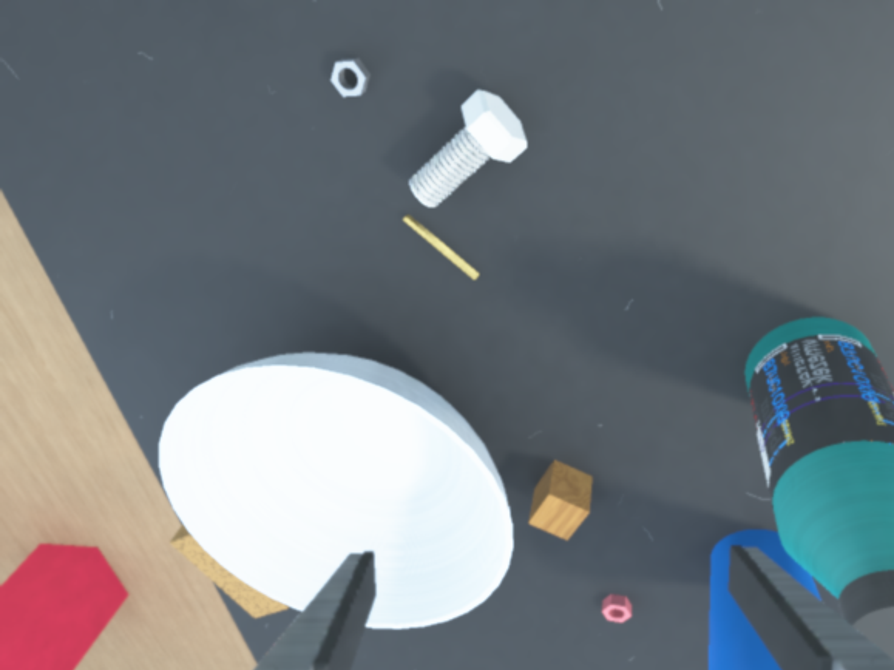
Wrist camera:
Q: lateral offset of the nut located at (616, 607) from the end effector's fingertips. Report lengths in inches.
Should be 2.5 in to the right.

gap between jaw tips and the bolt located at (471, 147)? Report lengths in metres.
It's 0.184 m.

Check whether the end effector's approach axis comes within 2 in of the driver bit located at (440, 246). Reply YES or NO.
NO

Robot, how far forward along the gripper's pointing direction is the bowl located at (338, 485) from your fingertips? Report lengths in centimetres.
Close to 26.5 cm.

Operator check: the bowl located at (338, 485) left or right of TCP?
From what I can see, left.

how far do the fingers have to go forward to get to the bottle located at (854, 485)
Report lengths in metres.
About 0.083 m along the axis.

